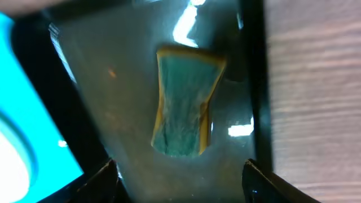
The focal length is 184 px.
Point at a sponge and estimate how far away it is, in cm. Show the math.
Location: (183, 101)
Edges: (185, 156), (192, 47)
Size in the image = sqrt((192 - 185)**2 + (156 - 47)**2) = 109 px
Actual size ~ 9.9 cm
Distance from the camera = focal length * actual size / size in the image = 184 * 9.9 / 109 = 16.7 cm
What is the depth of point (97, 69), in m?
0.18
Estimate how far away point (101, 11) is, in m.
0.16
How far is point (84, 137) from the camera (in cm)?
22.7
